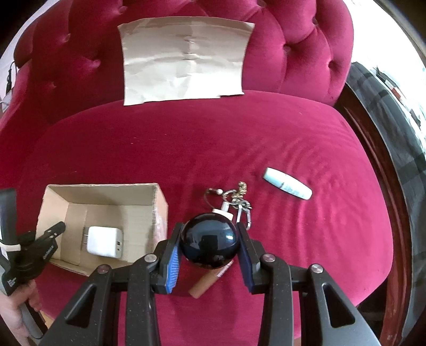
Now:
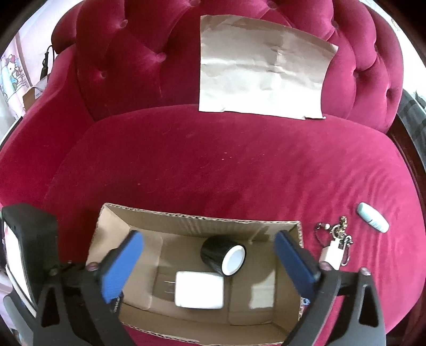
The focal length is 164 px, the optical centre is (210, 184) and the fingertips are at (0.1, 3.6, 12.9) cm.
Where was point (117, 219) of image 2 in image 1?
[57, 196]
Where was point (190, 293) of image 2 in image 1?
[96, 242]
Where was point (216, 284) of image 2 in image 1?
[112, 234]
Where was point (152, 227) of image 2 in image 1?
[80, 200]
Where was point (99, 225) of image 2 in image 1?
[44, 200]
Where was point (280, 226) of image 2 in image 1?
[143, 188]
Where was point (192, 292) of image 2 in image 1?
[97, 241]
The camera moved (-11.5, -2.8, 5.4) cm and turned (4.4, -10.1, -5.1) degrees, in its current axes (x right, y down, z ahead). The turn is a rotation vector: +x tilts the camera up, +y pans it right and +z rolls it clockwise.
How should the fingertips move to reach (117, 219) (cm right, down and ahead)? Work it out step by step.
In image 1: (57, 196)
Lens distortion: too large to triangulate
Depth by eye ≈ 18.1 cm
Right of the camera ≈ -11.8 cm
Down from the camera ≈ 4.4 cm
Offset = (right, down, depth) − fingertips = (-11.8, 4.4, 18.1) − (0.1, 3.6, 12.9) = (-11.9, 0.8, 5.2) cm
If I closed now, would that point be between the fingertips? no
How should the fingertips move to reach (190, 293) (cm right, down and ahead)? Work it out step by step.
In image 1: (96, 242)
Lens distortion: too large to triangulate
Depth by eye ≈ 14.2 cm
Right of the camera ≈ -2.0 cm
Down from the camera ≈ 11.2 cm
Offset = (right, down, depth) − fingertips = (-2.0, 11.2, 14.2) − (0.1, 3.6, 12.9) = (-2.1, 7.6, 1.3) cm
If I closed now, would that point be between the fingertips? no
